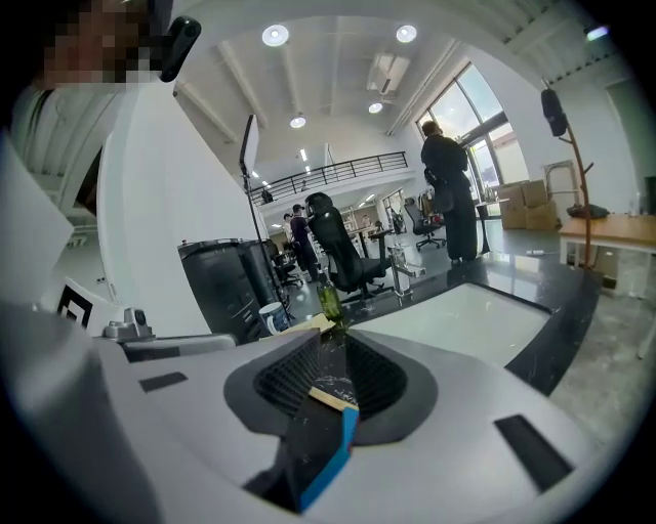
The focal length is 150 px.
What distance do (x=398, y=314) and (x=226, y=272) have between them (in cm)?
113.4

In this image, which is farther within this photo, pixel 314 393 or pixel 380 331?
pixel 380 331

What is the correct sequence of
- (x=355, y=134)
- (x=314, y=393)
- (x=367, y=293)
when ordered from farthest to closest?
(x=355, y=134)
(x=367, y=293)
(x=314, y=393)

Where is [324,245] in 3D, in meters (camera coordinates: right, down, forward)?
(-0.051, -0.108, 1.329)

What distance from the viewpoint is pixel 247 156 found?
0.825 meters

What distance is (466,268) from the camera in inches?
19.82

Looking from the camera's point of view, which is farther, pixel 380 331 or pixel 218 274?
pixel 218 274

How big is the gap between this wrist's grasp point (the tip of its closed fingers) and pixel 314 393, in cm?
21.2

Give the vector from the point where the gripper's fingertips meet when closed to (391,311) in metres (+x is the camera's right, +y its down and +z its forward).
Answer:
(0.189, 0.109, 0.326)

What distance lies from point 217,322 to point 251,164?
1.113m

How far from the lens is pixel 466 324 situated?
0.885 feet

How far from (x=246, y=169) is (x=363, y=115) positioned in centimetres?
636.8

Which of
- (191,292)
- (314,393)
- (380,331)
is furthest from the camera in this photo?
(191,292)

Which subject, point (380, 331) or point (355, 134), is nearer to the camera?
point (380, 331)

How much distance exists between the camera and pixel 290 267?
3095 mm

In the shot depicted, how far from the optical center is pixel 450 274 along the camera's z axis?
19.91 inches

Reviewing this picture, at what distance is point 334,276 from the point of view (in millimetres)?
1304

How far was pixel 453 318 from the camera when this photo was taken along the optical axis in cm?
30.9

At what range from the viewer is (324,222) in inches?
46.03

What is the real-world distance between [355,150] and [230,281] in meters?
6.517

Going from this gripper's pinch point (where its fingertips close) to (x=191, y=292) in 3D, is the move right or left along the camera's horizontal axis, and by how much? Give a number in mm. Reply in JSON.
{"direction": "left", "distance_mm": 618}

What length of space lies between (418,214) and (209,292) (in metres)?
3.498

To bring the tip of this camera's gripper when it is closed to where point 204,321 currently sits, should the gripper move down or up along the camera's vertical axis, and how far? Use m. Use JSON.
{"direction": "down", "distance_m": 0.246}

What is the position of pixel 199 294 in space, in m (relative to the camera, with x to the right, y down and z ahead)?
(-0.791, 0.223, 0.760)

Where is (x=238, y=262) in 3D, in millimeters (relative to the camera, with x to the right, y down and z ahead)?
(-770, 42, 1184)

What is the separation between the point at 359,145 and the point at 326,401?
7.068m

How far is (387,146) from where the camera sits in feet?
17.419
